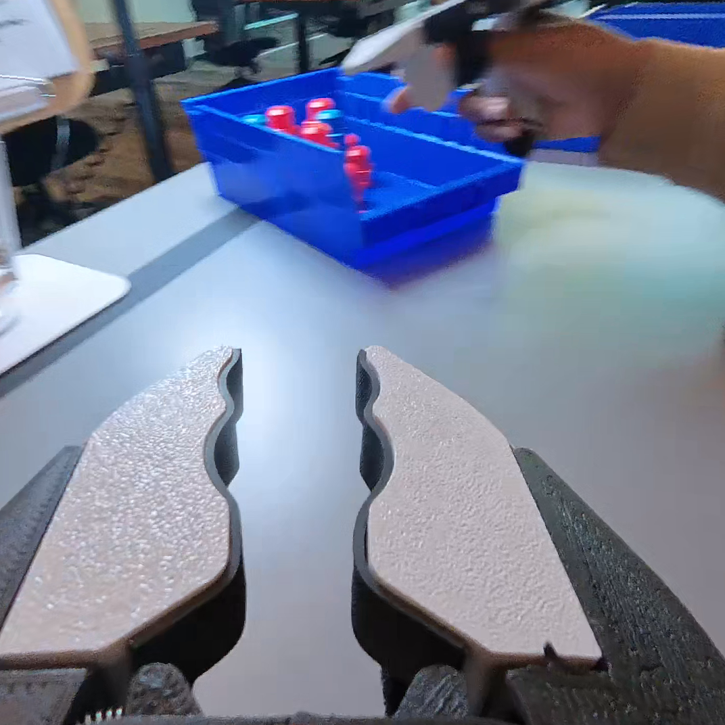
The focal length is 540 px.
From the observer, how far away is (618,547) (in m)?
0.080

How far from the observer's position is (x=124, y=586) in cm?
6.5

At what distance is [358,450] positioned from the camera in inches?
12.33

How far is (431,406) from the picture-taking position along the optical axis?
0.107 m

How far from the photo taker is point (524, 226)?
0.557 meters

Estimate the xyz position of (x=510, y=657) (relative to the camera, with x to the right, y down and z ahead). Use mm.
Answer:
(16, 34, 63)

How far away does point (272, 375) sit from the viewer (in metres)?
0.368

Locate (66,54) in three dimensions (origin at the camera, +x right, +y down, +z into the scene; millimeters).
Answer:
(-228, -232, 401)

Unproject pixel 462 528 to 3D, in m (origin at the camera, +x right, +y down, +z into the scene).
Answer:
(0.014, 0.024, 0.080)

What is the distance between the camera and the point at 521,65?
1.250ft

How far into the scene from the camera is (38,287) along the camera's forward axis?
459 mm

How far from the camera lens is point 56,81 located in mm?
396
